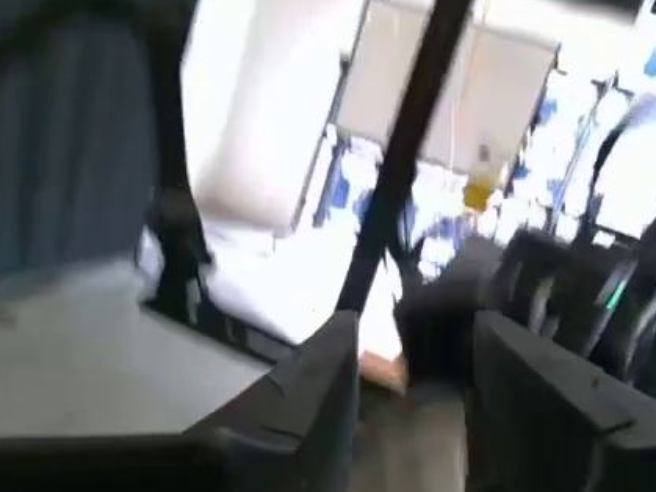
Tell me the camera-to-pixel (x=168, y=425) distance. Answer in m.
Approximately 1.76 meters.
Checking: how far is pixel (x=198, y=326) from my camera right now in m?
Approximately 0.71 meters.
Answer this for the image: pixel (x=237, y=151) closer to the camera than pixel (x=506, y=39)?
No.
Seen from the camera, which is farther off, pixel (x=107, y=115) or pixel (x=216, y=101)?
Pixel (x=216, y=101).
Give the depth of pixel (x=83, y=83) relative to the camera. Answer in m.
Approximately 2.09 meters.
